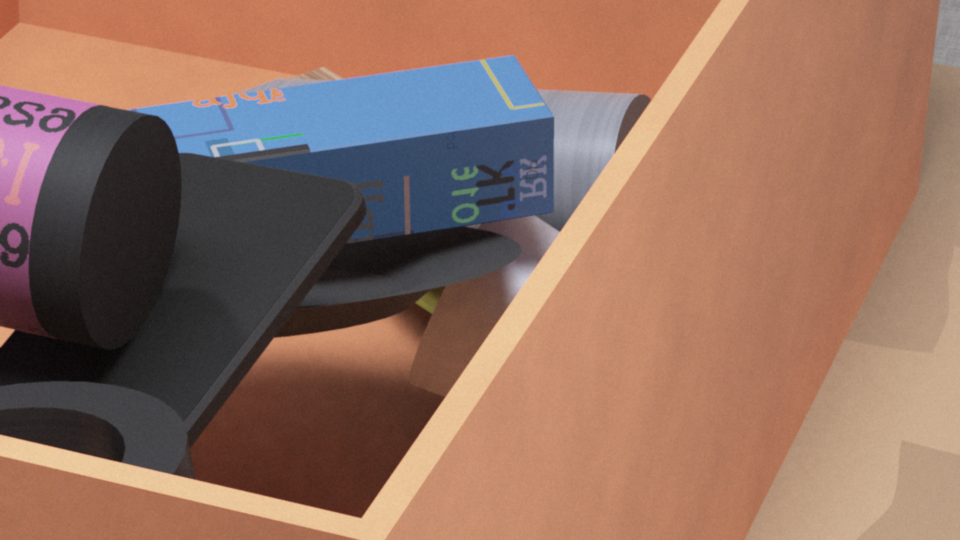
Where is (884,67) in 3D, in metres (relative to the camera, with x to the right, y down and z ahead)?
(0.144, -0.072, 1.113)

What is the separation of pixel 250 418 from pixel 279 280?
0.203 m

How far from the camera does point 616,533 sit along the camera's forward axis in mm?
849

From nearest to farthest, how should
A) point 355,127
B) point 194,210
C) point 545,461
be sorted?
point 545,461
point 194,210
point 355,127

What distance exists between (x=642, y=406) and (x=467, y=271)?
0.125 metres

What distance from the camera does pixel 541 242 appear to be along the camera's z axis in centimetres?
103.2

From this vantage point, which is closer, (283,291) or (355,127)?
(283,291)

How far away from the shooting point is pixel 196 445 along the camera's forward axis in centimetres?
106.5

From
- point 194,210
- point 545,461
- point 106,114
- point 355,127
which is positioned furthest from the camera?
point 355,127

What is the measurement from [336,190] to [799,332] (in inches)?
8.32

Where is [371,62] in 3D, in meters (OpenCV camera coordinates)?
(-0.045, -0.086, 1.295)

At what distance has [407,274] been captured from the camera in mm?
998

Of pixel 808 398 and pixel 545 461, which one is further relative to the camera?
pixel 808 398

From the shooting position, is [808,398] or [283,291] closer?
[283,291]

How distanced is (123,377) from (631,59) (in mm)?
432

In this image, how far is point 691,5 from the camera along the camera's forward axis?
1.233 metres

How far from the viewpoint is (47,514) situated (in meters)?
0.670

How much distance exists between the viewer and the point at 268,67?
4.310 ft

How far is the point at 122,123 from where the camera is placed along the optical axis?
2.781 feet

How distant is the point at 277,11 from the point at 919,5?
28.4 centimetres

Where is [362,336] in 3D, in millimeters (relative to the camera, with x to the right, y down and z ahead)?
(-42, 24, 1131)

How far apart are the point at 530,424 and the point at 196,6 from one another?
0.606 metres

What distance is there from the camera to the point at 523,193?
99.8cm
